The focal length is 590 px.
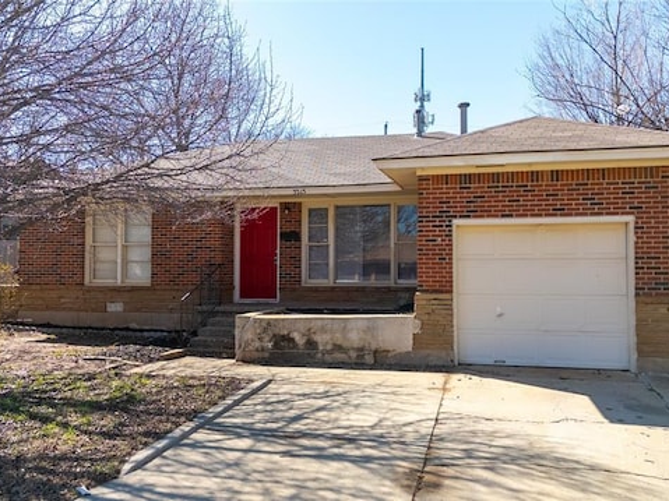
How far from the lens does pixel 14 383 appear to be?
730cm

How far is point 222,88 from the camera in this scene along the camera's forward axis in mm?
7282

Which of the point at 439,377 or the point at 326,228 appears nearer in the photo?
the point at 439,377

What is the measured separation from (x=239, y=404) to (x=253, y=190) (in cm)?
533

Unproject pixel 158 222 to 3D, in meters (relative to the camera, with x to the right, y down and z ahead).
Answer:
(-3.65, -0.58, 12.29)

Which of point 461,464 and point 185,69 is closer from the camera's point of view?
point 461,464

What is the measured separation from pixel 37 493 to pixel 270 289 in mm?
8071

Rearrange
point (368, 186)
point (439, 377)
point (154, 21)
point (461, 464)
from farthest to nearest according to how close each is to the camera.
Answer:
1. point (368, 186)
2. point (439, 377)
3. point (154, 21)
4. point (461, 464)

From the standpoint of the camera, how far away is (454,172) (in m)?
8.64

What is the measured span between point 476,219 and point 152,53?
4969mm

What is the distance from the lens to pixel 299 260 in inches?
470

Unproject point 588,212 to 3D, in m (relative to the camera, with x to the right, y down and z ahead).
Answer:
(3.53, -0.52, 8.18)

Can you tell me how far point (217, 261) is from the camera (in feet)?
39.2

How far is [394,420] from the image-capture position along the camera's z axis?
5883 mm

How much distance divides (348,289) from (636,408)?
6.20 m

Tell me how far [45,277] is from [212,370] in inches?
251

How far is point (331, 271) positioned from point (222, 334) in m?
2.72

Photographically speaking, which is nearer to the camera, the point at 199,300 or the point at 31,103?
the point at 31,103

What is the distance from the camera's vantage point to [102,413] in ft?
19.5

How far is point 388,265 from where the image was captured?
1172 centimetres

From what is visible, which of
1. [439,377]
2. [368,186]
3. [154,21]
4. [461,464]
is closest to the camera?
[461,464]

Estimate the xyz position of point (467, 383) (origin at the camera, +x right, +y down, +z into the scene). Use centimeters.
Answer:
(171, 171, 760)

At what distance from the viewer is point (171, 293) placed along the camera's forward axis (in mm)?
12051
